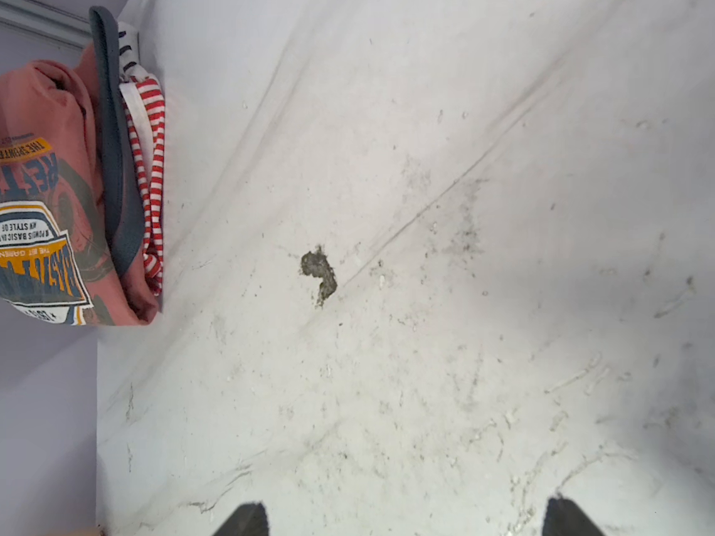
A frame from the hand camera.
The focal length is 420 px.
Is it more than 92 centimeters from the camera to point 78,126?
No
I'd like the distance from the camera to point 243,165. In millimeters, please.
Point 243,165 appears at a camera distance of 277 millimeters.
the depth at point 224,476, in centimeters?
The z-distance from the camera to point 224,476 is 28.9 centimeters.
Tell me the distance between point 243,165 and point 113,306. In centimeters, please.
The actual distance between point 243,165 and point 113,306 is close to 19.9 centimeters.
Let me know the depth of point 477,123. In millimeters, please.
Looking through the camera, point 477,123 is about 141 millimeters away.
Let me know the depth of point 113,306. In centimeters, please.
From the viewpoint of this photo, point 113,306 is 38.9 centimeters away.
